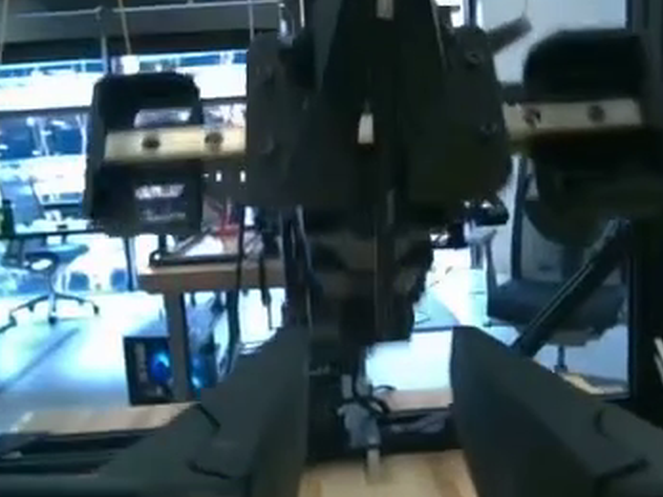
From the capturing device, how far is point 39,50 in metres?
4.220

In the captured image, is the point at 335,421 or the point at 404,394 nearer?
the point at 335,421

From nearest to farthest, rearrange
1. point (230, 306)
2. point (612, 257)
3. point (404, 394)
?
point (612, 257)
point (404, 394)
point (230, 306)

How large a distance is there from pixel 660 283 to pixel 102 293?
4.018m

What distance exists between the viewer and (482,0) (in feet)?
12.847

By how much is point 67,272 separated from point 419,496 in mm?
3995

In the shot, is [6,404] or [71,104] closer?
[6,404]

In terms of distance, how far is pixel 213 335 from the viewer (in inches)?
103.72

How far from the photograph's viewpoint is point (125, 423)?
0.756m

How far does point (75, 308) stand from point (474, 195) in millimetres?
4450

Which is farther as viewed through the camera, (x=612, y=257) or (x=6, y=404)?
(x=6, y=404)

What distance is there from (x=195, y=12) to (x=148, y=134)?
174.99 inches

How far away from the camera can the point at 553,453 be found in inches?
2.71

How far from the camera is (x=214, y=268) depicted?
6.204 feet

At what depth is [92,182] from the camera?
0.651ft

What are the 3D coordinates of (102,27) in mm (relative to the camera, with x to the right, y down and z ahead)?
(-1575, -1515, 4213)

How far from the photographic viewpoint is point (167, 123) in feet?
0.663

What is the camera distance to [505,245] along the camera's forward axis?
9.181 ft

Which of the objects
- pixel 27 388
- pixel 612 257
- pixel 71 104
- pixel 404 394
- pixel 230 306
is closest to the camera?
pixel 612 257

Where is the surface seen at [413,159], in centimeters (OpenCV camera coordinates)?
(2.5, -2.8, 19.3)

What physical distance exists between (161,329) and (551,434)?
2.470 m

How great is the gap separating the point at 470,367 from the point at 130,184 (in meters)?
0.140

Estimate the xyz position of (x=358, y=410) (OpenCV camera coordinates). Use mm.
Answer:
(30, 183, 704)
